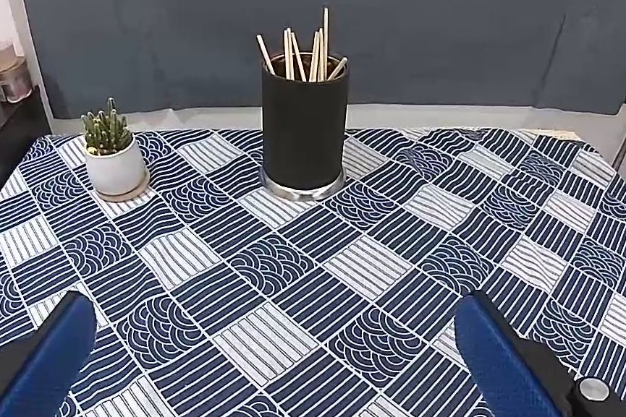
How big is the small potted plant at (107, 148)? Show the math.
True size ≈ 11.7 cm
Edges: (89, 112), (129, 192)
Size in pixels = √((129 − 89)² + (192 − 112)²) = 89 px
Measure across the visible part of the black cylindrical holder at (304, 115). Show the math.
True size ≈ 10.3 cm
Edges: (262, 126), (345, 131)
Size in pixels = √((345 − 262)² + (131 − 126)²) = 83 px
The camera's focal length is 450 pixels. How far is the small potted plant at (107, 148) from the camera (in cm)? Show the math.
Depth = focal length × true size / size in pixels = 450 × 11.7 / 89 = 59.2 cm
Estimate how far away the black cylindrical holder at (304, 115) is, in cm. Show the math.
Depth = focal length × true size / size in pixels = 450 × 10.3 / 83 = 55.8 cm
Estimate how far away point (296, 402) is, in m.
0.352
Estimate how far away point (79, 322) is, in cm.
10.3
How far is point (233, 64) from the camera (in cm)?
71.8
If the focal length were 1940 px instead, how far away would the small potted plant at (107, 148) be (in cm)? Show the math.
Depth = focal length × true size / size in pixels = 1940 × 11.7 / 89 = 255.0 cm
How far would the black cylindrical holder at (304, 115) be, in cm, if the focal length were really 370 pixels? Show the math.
Depth = focal length × true size / size in pixels = 370 × 10.3 / 83 = 45.9 cm
